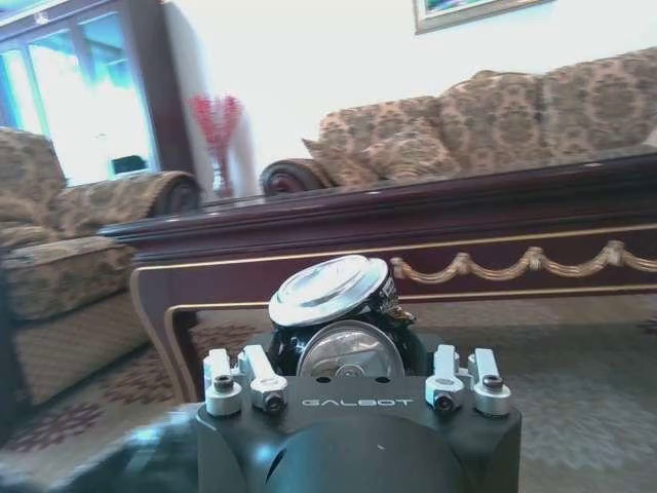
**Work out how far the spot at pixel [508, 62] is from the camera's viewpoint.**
Maybe 93.4 inches.

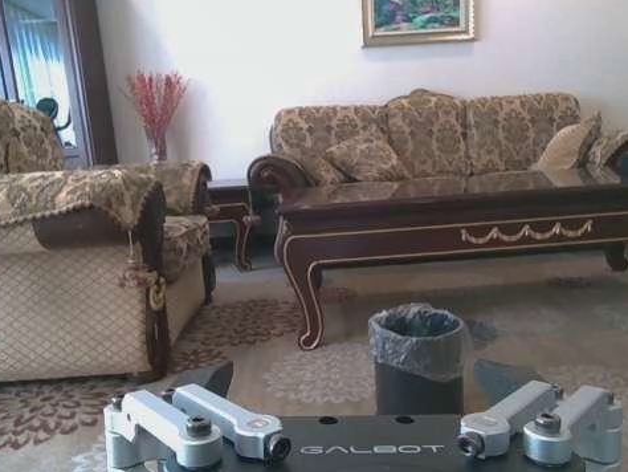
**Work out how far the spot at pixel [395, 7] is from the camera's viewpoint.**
Maybe 141.7 inches.

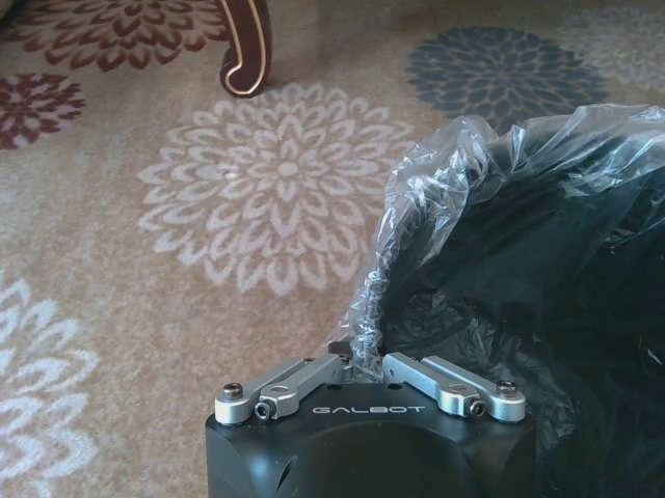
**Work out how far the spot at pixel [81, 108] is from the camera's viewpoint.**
Maybe 28.3 inches.

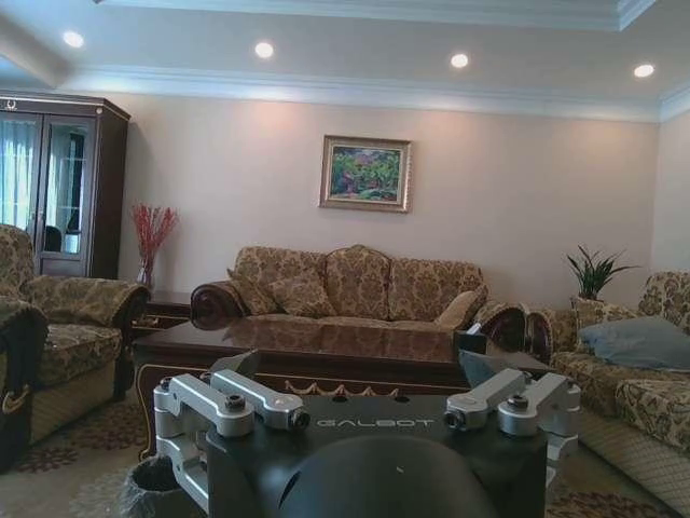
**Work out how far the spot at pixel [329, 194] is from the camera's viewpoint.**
Maybe 148.2 inches.

